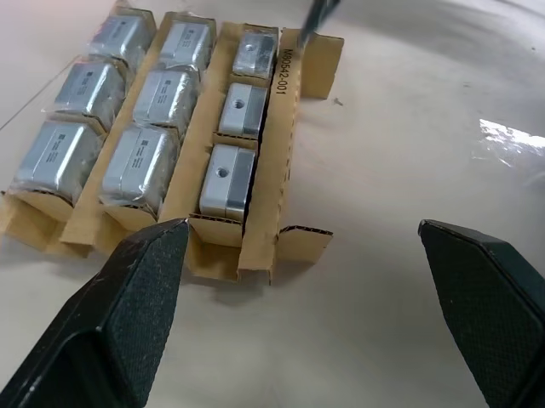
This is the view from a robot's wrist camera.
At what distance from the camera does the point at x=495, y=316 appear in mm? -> 67 mm
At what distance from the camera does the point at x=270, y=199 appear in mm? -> 172 mm
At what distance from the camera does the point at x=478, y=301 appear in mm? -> 73 mm
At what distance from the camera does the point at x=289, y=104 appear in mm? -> 206 mm
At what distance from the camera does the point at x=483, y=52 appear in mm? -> 299 mm
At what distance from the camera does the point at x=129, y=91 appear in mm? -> 197 mm
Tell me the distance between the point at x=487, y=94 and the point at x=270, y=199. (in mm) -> 224 mm
